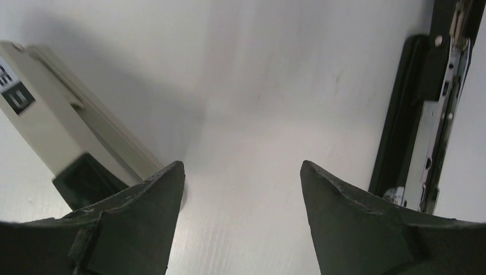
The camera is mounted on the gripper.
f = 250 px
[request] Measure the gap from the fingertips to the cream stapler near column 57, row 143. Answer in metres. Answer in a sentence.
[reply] The cream stapler near column 57, row 143 is 0.102 m away.
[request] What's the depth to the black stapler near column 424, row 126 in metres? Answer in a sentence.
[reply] It's about 0.186 m away.
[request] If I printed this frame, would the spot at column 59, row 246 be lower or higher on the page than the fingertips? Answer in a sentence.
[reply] In the frame, the spot at column 59, row 246 appears lower than the fingertips.
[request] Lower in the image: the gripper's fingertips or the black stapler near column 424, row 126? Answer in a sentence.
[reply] The gripper's fingertips are lower in the image.
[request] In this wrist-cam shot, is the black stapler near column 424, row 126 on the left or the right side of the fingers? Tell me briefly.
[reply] right
